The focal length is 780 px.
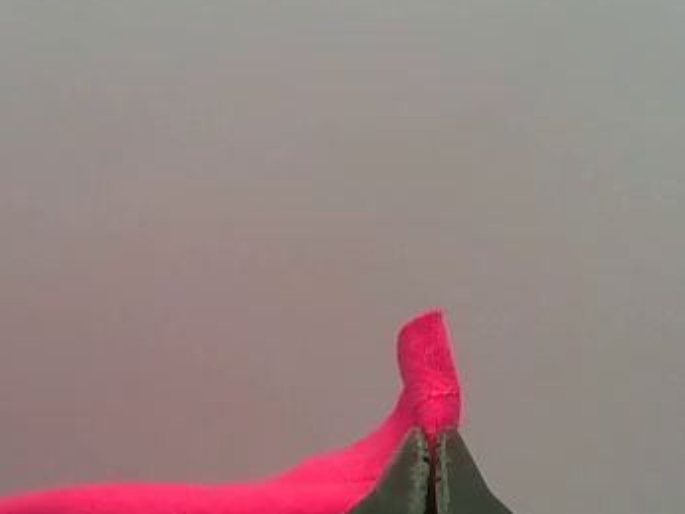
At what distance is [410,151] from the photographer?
0.472 metres

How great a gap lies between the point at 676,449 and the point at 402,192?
0.284 metres

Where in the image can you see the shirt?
(430, 360)

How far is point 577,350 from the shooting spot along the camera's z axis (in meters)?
0.517

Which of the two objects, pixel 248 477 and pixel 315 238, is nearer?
pixel 315 238

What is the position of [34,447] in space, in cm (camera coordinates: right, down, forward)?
(-22.5, 14.1, 58.8)

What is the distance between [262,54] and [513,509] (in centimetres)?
37.3

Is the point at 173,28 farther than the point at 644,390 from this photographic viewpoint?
No

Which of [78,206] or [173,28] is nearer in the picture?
[173,28]

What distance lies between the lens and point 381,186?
0.483 m

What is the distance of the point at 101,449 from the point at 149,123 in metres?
0.251

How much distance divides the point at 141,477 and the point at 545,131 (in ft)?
1.265

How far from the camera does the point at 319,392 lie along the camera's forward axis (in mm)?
548

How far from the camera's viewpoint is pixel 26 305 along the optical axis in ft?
1.770

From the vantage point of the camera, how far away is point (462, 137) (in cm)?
46.5

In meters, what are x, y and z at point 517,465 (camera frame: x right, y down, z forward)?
(0.131, 0.156, 0.560)

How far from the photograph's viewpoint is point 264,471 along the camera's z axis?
22.85 inches

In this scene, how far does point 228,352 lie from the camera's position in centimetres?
54.2
